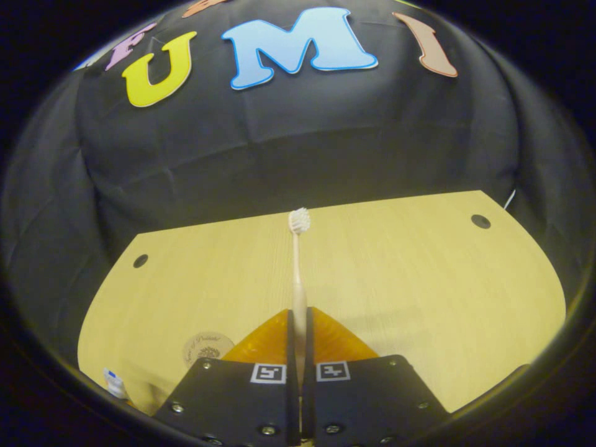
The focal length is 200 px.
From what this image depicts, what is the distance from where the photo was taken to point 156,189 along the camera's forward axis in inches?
20.29

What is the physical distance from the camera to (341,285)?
0.916 ft

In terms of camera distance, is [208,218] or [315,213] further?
[208,218]

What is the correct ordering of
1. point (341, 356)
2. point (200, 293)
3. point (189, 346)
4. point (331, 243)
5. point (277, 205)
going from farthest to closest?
point (277, 205)
point (331, 243)
point (200, 293)
point (189, 346)
point (341, 356)

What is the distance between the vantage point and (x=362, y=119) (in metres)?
0.383

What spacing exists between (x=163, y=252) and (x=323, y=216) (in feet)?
1.329

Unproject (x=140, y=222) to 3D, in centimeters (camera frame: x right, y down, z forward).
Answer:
(-61.0, -0.9, 59.3)

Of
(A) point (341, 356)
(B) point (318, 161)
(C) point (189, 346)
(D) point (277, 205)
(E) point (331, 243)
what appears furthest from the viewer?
(D) point (277, 205)

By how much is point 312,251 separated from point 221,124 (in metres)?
0.400

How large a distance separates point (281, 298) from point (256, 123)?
1.374 feet

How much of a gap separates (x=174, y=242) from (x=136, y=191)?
32.0cm

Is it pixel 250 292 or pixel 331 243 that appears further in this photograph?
pixel 331 243

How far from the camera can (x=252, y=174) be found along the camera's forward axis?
18.99 inches

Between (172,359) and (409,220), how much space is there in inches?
20.69

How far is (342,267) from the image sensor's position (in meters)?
0.309

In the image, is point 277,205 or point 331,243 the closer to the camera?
point 331,243

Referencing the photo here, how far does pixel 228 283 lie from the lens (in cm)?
31.2

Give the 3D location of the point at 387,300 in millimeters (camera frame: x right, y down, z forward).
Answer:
(127, 123, 240)

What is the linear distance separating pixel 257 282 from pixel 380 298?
193 millimetres

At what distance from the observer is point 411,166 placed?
0.439 meters

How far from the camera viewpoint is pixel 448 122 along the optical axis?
1.149ft

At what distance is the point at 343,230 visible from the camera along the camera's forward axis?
39.0cm

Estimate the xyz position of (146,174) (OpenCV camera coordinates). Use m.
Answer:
(-0.483, -0.181, 0.482)
